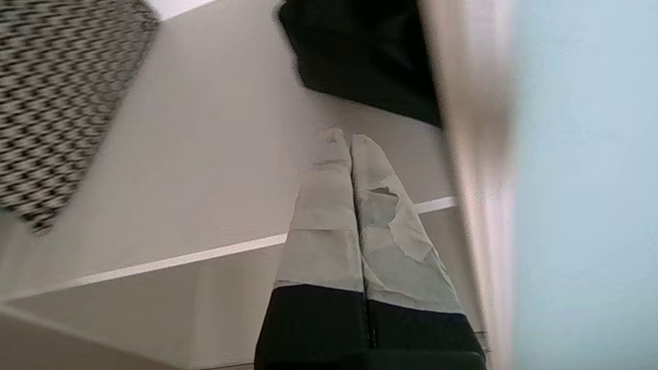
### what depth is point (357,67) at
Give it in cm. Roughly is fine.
41cm.

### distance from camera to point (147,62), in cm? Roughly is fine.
65cm.

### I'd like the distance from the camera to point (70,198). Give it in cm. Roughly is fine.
54cm.

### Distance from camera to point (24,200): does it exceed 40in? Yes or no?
No.

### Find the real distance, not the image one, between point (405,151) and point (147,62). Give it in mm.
463mm.

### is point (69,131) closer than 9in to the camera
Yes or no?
No.

